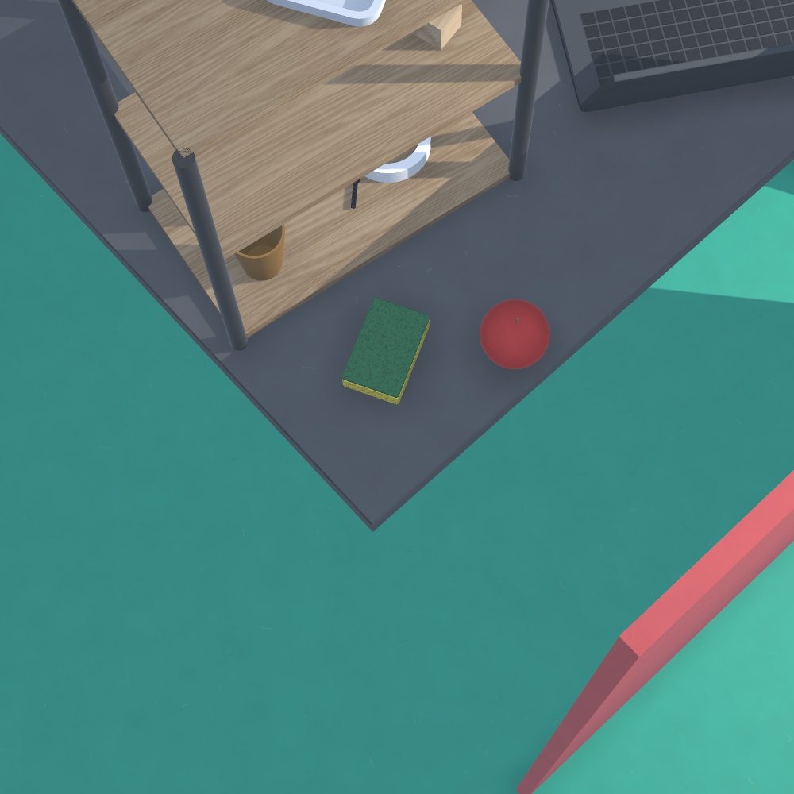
[request] Figure out whether the sponge at (386, 350) or the surface at (557, 379) is nearer the camera. Reply in plain English.
[reply] Depth-wise, of the surface at (557, 379) and the sponge at (386, 350), the nearer is the sponge at (386, 350).
[request] How much distance lies between the laptop at (668, 40) and the sponge at (386, 350), point to point? Reply in plain English.
[reply] The laptop at (668, 40) and the sponge at (386, 350) are 0.54m apart.
[request] For this image, determine the depth of the surface at (107, 5). Reply in plain English.
[reply] In this image, the depth of the surface at (107, 5) is roughly 1.39m.
[request] The surface at (607, 581) or the laptop at (668, 40), which one's closer? Reply in plain English.
[reply] Of the laptop at (668, 40) and the surface at (607, 581), nearest the camera position is the laptop at (668, 40).
